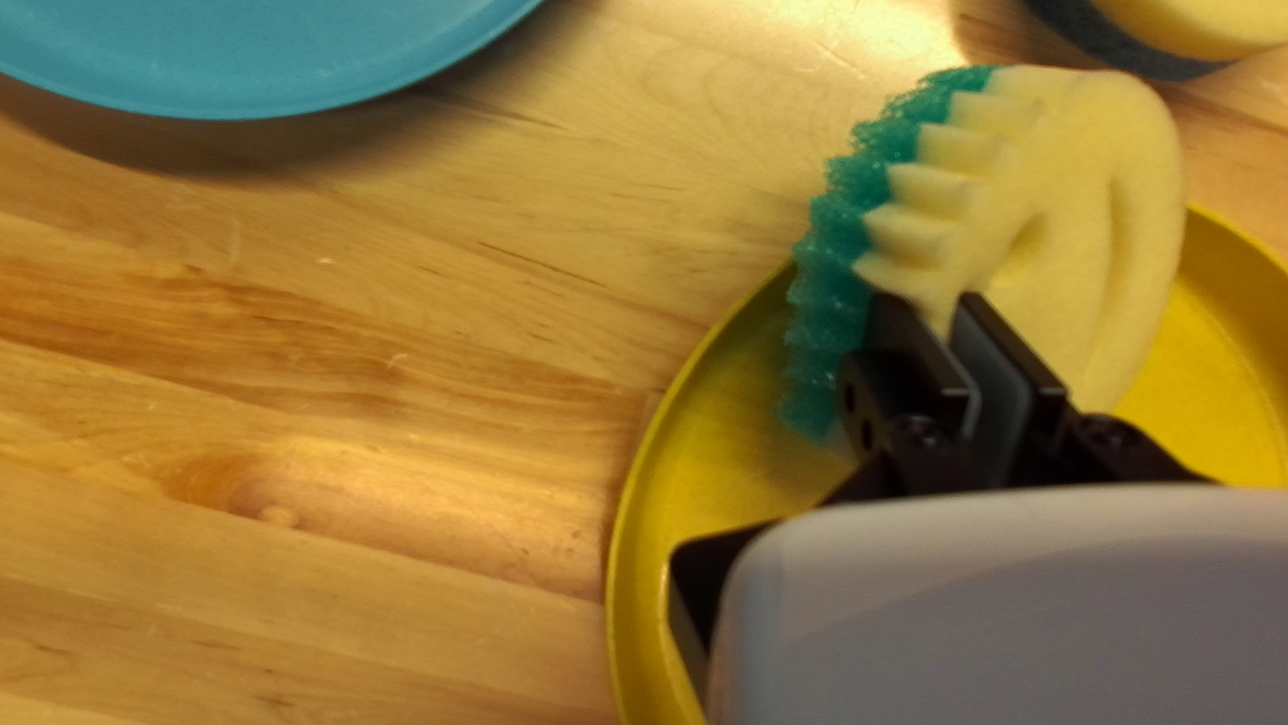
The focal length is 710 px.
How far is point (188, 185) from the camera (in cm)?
20.8
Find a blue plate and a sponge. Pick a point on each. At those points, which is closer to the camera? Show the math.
Blue plate: at (190, 59), depth ≈ 20.2 cm
Sponge: at (1003, 195), depth ≈ 14.3 cm
Compare the depths: 14.3 < 20.2
Closer to the camera: sponge
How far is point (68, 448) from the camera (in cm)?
21.1
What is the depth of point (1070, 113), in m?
0.145
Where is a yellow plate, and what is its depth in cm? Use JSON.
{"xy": [726, 472], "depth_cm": 22.4}
